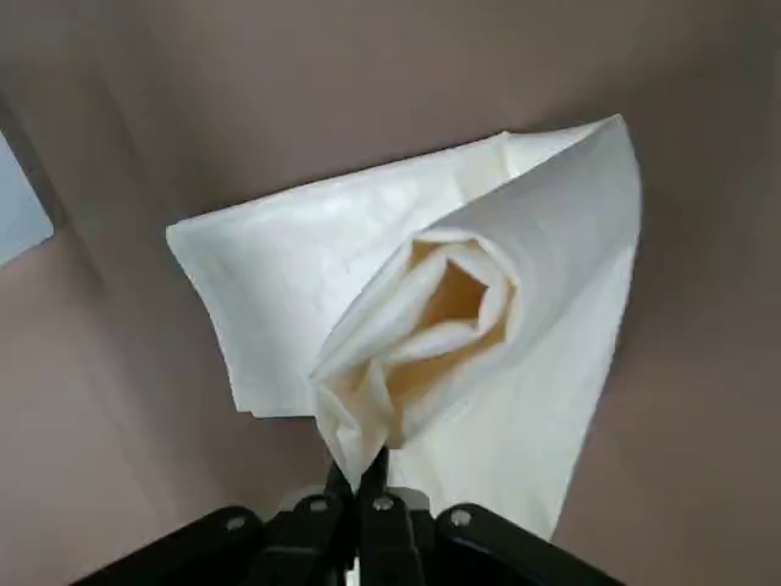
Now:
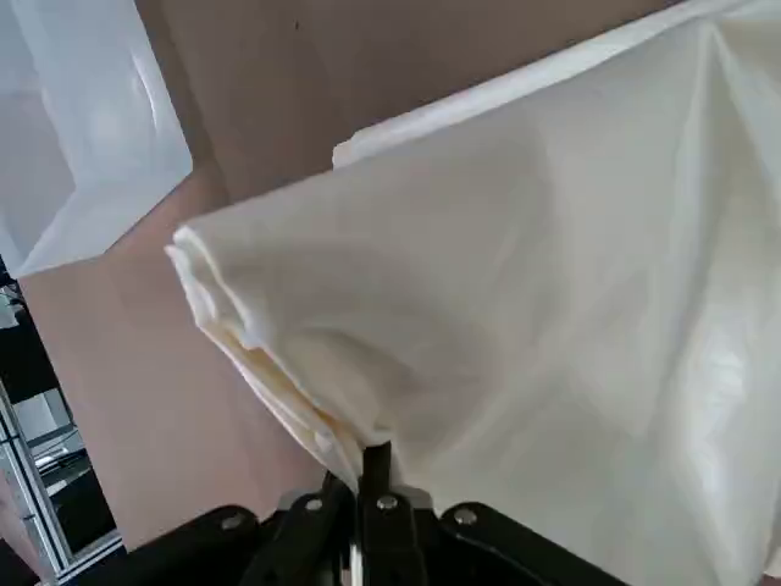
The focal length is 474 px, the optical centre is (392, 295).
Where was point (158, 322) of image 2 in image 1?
[22, 347]
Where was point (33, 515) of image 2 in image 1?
out of view
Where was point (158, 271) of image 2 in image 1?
[21, 306]
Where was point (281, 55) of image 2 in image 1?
[121, 167]
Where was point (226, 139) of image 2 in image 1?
[82, 213]
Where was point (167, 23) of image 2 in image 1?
[22, 129]
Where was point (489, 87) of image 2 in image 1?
[246, 205]
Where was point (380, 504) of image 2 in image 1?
on the gripper
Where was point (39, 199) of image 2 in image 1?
out of view
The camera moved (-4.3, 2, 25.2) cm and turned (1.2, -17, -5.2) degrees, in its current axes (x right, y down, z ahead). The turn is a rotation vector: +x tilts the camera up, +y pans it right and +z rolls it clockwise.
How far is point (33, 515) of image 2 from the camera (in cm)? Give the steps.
Same point in image 1: out of view, so can't triangulate
Depth ≈ 136.2 cm
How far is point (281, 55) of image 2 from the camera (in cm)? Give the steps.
Same point in image 1: (121, 167)
Lens distortion: small
Without the rotation = (121, 167) rotated by (-1.2, 17, 5.2) degrees = (296, 175)
Parallax in y = 175 − 55 = 120 px
Pixels from centre = 175 − 295 = -120 px
Depth = (focal length × move down − pixels from centre × move ahead) ÷ parallax = (474 × 2 − (-120) × 25.2) ÷ 120 = (948 − (-3024)) ÷ 120 = 3972 ÷ 120 = 33.1 cm
